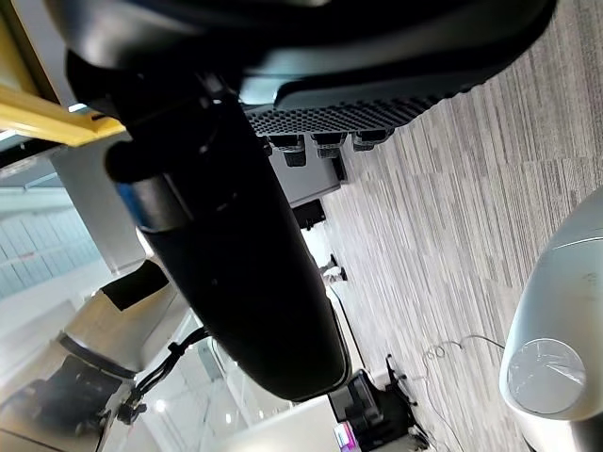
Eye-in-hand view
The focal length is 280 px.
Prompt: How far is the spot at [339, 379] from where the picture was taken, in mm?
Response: ~79 millimetres

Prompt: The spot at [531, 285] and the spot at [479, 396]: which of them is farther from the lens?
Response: the spot at [479, 396]

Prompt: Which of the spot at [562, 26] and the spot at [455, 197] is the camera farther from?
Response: the spot at [455, 197]

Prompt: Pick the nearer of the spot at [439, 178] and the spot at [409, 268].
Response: the spot at [439, 178]

